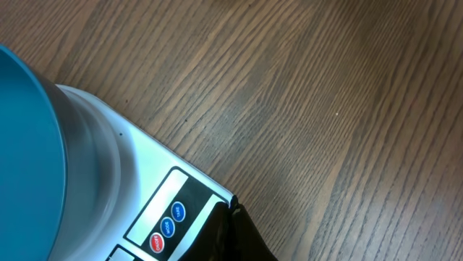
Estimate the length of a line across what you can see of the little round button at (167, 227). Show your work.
Physical size ≈ 1.6 cm
Opposite edges: (167, 217), (167, 237)
Apparent size = 237 − 217 = 20 px
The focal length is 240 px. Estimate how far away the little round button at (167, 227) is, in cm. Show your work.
Depth = focal length × physical size ÷ apparent size = 240 × 1.6 ÷ 20 = 19.2 cm
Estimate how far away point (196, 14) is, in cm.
22.9
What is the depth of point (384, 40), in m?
0.227
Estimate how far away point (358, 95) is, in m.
0.219
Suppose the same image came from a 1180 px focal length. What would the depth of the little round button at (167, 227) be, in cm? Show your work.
Depth = focal length × physical size ÷ apparent size = 1180 × 1.6 ÷ 20 = 94.4 cm
